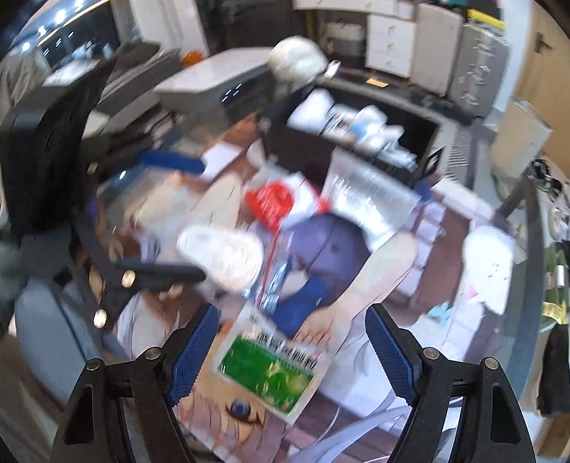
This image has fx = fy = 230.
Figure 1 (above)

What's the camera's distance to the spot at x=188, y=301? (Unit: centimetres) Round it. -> ~20 centimetres
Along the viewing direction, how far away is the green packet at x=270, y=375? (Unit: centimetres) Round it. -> ~16 centimetres
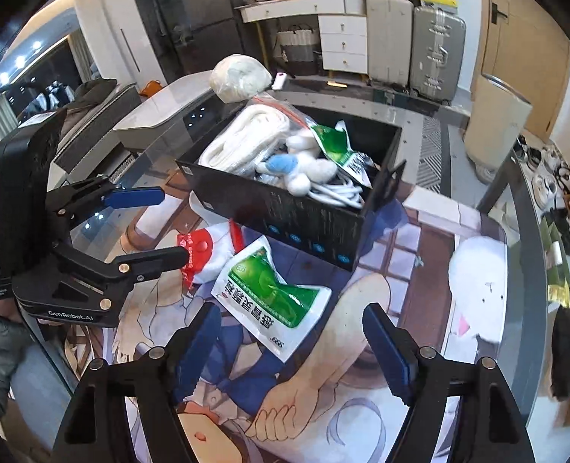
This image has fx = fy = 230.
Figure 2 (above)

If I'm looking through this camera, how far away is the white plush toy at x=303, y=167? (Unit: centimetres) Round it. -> ~14 centimetres
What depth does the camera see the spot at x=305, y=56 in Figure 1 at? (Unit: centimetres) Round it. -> ~40 centimetres
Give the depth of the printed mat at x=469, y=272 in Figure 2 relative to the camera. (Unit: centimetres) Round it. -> ~16 centimetres
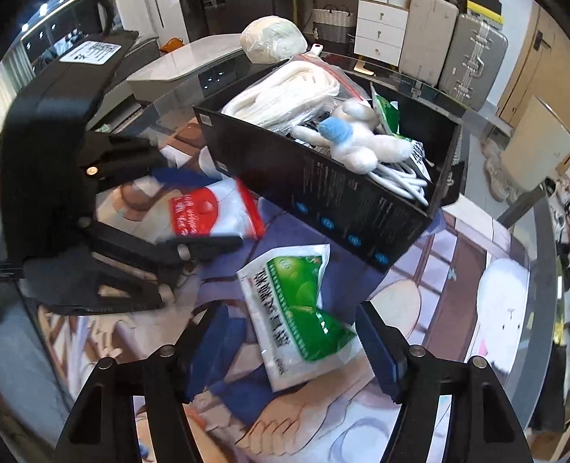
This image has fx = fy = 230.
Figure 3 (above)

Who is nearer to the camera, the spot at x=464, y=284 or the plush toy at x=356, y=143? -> the plush toy at x=356, y=143
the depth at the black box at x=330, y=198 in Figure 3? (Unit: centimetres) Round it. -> ~12 centimetres
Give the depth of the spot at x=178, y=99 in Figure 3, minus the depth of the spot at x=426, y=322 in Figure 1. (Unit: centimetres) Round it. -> 18 centimetres
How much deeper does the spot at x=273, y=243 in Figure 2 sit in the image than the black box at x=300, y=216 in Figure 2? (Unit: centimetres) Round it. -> ~5 centimetres
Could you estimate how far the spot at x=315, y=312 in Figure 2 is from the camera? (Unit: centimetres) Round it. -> ~15 centimetres
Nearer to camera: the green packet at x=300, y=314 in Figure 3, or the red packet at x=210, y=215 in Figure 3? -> the green packet
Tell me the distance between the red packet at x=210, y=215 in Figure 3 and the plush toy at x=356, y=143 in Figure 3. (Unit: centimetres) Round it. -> ~10 centimetres
